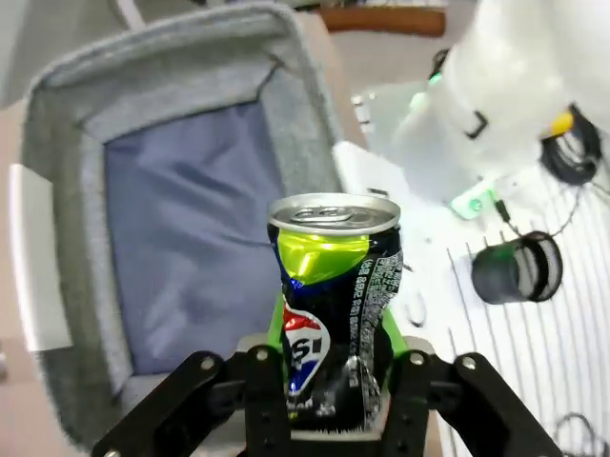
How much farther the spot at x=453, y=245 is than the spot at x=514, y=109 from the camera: 18.8 centimeters.
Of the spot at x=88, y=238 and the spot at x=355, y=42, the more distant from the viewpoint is the spot at x=355, y=42.
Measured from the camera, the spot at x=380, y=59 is 139.7 centimeters away.
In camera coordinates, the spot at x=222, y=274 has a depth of 26.6 centimeters.
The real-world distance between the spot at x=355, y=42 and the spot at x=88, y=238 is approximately 153.3 centimeters.
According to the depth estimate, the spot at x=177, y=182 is 27.8 centimeters from the camera.
